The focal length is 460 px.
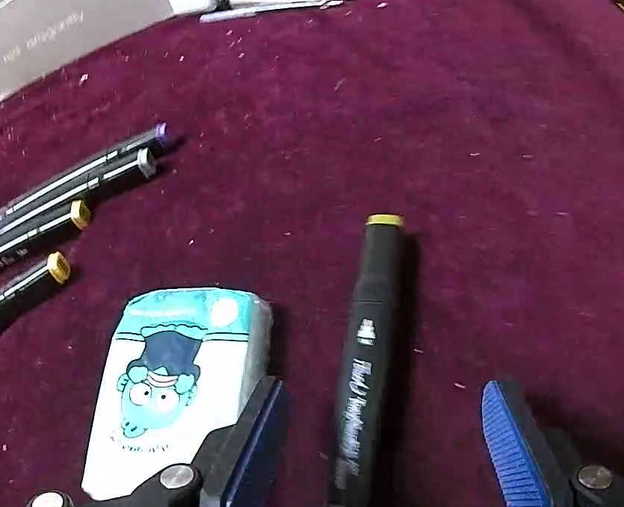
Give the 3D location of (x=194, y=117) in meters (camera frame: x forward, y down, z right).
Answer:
(0.255, -0.079, -0.070)

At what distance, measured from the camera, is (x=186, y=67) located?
0.300 meters

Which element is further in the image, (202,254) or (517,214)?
(202,254)

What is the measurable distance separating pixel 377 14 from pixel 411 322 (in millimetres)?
229

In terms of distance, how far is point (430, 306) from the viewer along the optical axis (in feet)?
0.488

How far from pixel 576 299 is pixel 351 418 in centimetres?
8.4

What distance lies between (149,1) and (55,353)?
1.045 feet

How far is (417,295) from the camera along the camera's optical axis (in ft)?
0.500

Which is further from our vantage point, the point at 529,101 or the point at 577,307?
the point at 529,101

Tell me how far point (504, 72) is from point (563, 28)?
65 mm

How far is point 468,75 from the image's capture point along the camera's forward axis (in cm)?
21.8

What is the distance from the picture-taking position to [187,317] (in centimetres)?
15.2

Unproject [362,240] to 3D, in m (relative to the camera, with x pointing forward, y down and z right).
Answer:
(0.172, -0.005, 0.019)

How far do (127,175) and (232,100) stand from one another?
7.5 centimetres

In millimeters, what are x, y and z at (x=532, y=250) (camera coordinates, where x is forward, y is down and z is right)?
(150, -2, 77)

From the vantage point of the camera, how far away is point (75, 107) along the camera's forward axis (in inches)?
12.70

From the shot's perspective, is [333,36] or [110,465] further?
[333,36]

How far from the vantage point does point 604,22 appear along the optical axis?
0.219 m

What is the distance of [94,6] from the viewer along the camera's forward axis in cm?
34.4

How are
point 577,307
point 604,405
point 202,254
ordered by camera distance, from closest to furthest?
point 604,405, point 577,307, point 202,254

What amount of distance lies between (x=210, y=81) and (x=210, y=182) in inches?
3.88

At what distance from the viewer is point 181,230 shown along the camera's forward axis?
0.201 metres

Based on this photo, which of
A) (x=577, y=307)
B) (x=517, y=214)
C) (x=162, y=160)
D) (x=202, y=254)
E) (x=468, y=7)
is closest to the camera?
(x=577, y=307)
